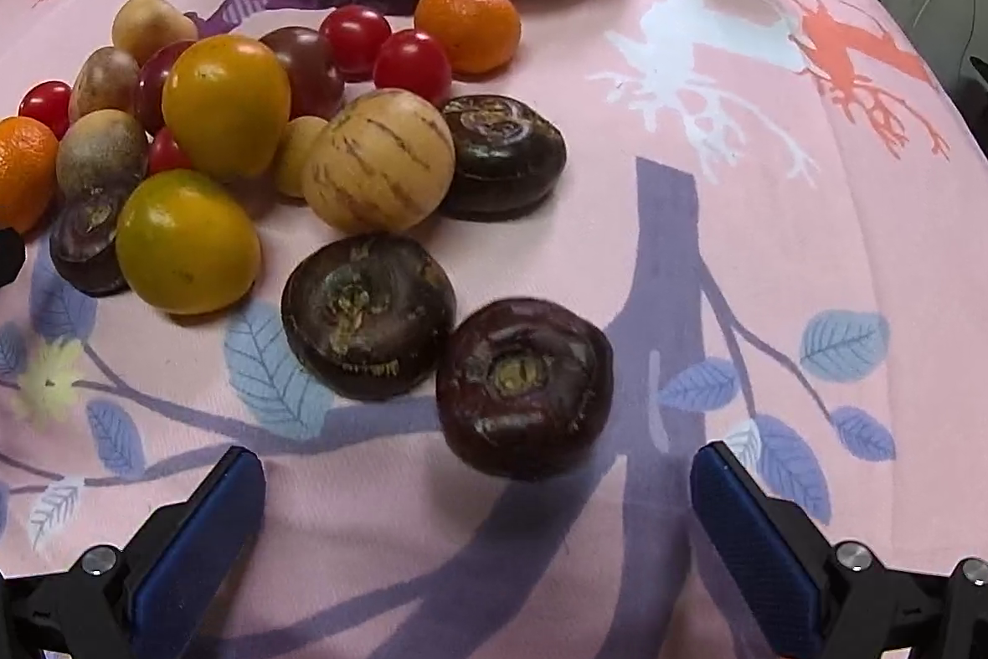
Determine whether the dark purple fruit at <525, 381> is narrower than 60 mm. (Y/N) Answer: Y
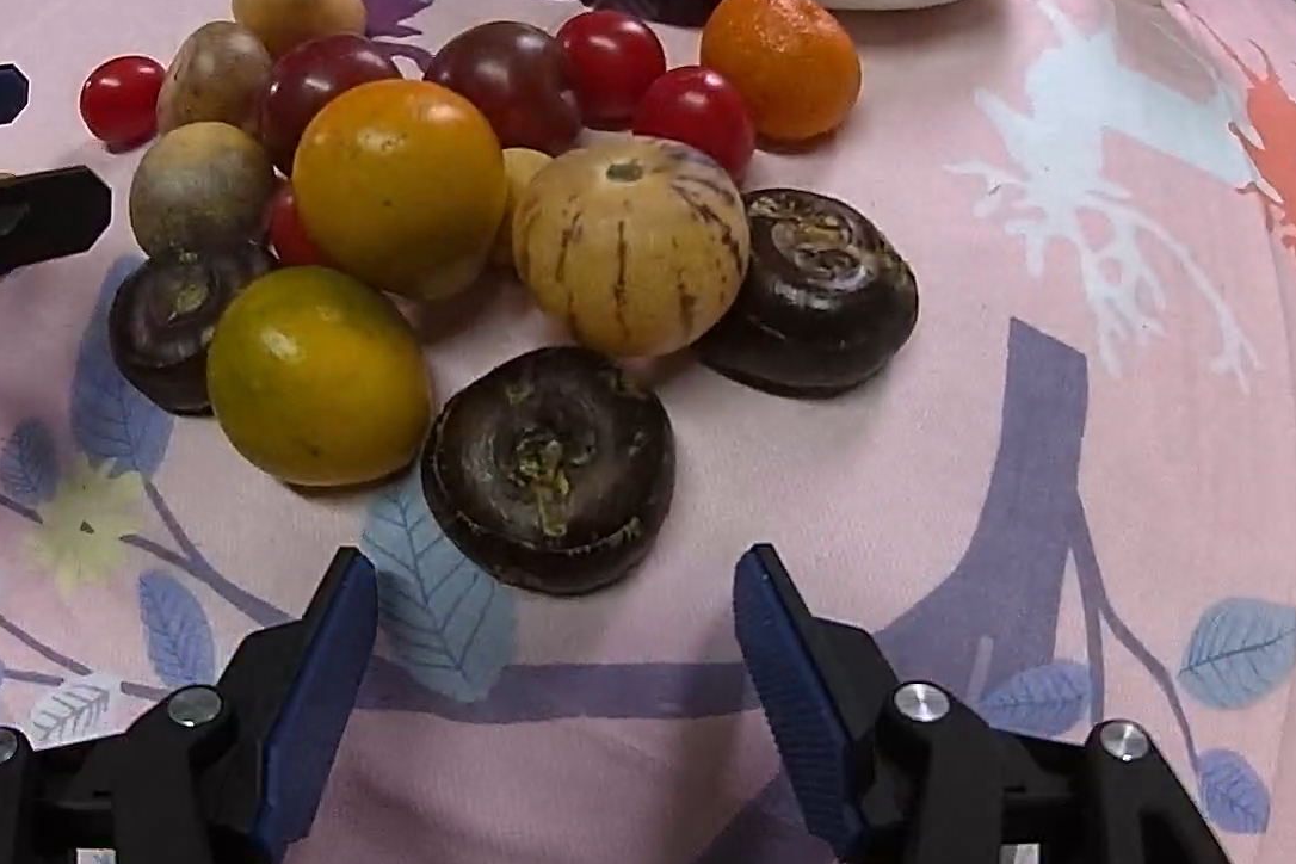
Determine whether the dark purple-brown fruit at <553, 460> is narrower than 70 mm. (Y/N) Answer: Y
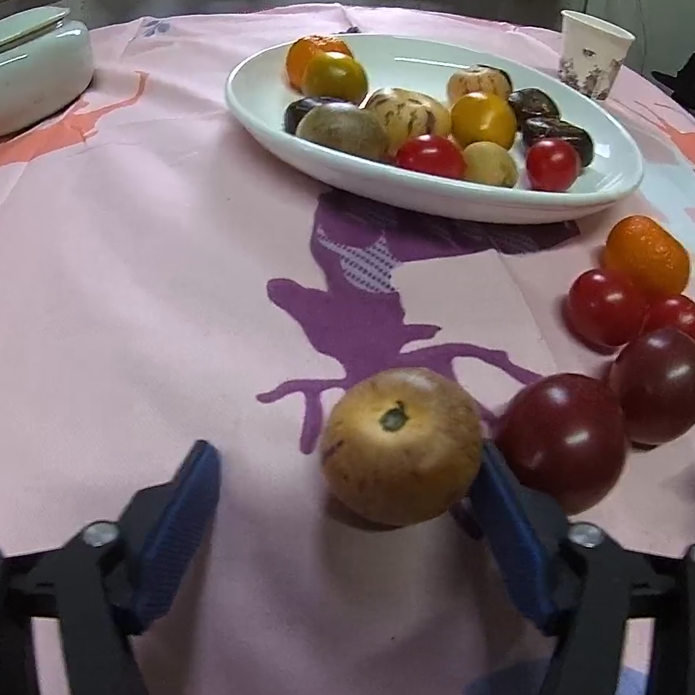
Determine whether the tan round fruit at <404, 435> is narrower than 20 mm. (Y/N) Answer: N
